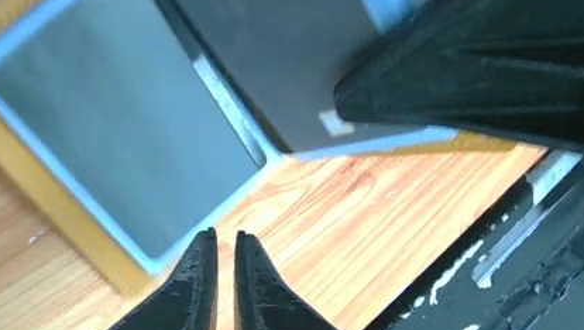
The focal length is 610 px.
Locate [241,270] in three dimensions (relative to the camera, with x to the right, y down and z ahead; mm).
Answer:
(-10, 20, 117)

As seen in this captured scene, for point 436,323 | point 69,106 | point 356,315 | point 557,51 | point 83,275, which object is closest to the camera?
point 557,51

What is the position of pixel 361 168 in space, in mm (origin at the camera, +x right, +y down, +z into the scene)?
(29, 2, 268)

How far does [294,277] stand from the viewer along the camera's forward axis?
0.250 metres

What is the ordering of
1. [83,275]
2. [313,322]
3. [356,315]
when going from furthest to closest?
[356,315]
[83,275]
[313,322]

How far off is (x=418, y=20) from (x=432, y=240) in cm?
16.2

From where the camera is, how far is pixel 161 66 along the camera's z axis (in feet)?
0.587

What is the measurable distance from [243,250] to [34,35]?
86 mm

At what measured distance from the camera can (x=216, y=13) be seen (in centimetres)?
17.0

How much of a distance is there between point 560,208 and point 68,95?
0.288 m

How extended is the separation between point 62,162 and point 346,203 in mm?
130

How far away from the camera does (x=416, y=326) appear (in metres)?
0.293

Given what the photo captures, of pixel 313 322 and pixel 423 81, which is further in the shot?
pixel 423 81

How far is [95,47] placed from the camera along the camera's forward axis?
16.9 cm

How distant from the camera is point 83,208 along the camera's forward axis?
0.179 m

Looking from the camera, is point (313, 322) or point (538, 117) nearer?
point (313, 322)

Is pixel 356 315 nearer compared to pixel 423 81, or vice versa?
pixel 423 81

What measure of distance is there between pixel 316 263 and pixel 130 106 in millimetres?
114

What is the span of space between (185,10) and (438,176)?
0.545 ft

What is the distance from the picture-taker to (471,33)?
151 millimetres

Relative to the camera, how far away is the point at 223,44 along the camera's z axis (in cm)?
17.8

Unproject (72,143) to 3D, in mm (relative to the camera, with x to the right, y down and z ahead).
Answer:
(-64, -6, 172)

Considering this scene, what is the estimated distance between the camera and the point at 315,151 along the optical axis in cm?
19.9
